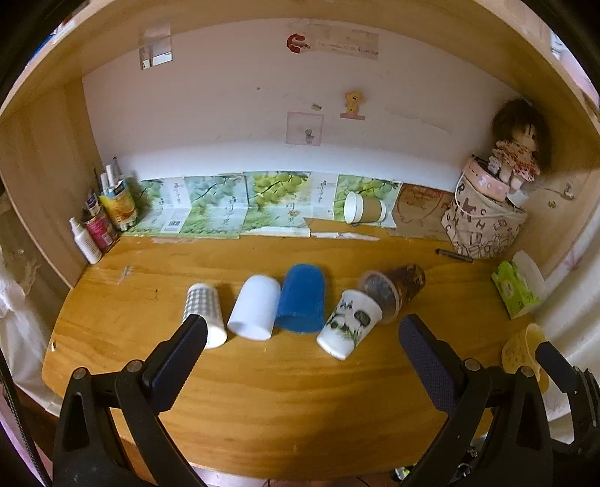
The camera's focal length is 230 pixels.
**Depth estimate for the brown lidded cup at (396, 290), please. I need it in centimeters. Format: JSON**
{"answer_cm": 31.7}

**What distance is the wooden desk at (262, 394) from the camera at in centimeters? Format: JSON**
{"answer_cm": 27.7}

**Please tell me the depth of the printed fabric basket at (484, 225) as seen from the camera. I need it in centimeters. Format: JSON**
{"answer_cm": 39.7}

**So is the plain white cup at (255, 307) further from the camera than 20 cm, would you say? Format: JSON**
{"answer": true}

